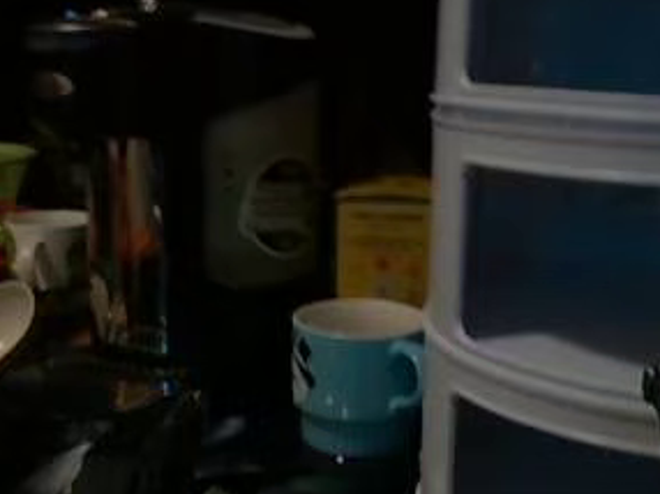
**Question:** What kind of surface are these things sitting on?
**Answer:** A dark, cluttered surface

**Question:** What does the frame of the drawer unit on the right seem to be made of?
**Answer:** It seems to be made of plastic.

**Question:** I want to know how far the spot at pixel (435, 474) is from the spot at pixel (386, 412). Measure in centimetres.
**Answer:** 10.8 cm

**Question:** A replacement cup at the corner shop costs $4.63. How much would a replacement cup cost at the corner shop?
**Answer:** It would cost $4.63.

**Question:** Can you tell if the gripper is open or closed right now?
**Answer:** No, not enough of the gripper is visible to tell whether it's open or closed.

